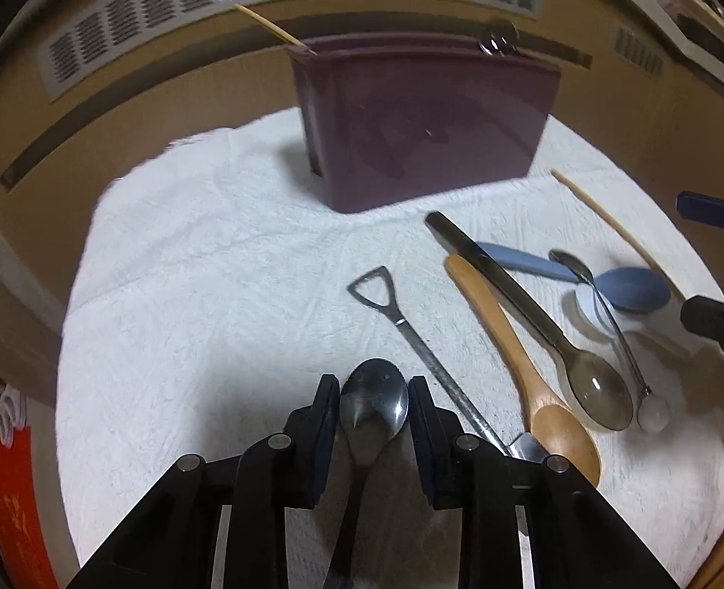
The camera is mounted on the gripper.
Estimate the distance from the camera to the spot at 446,302. [meters] A rough figure will do. Number only.
0.15
Is it the shiny steel spoon at pixel 374,408 or the white textured cloth at pixel 212,276 that's farther from the camera?
white textured cloth
Find the distance between the light wooden spoon at pixel 524,374 and the camera. [meters] A rough figure will do. Number only.
0.12
Which one is farther, camera-wise: the blue plastic spoon at pixel 614,283 or the spot at 311,452?
blue plastic spoon at pixel 614,283
how far away is the black-handled translucent grey spoon at pixel 529,315 from the camera in this shot
[meters] A rough figure will do. Number only.
0.14
Measure the straight-line distance from the blue plastic spoon at pixel 614,283 to the white textured cloth at pixel 212,276. [meters] A rough figure will do. Number only.
0.25
Estimate the distance from the camera to the small white round-ended spoon at pixel 619,344. [meters] A rough figure will do. Number only.
0.13
Give me the depth of the steel shovel-handled utensil at pixel 422,349. [meters] A rough figure will do. Number only.
0.14
